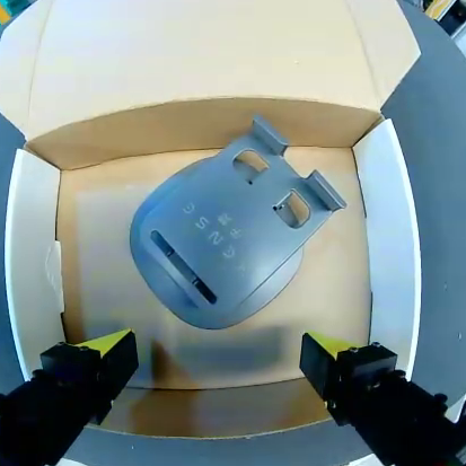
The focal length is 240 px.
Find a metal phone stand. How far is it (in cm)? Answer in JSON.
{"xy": [223, 238], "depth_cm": 10.0}
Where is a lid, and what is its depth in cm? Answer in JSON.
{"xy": [196, 52], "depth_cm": 7.5}
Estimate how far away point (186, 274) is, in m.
0.101
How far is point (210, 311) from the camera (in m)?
0.098
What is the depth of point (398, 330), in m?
0.088
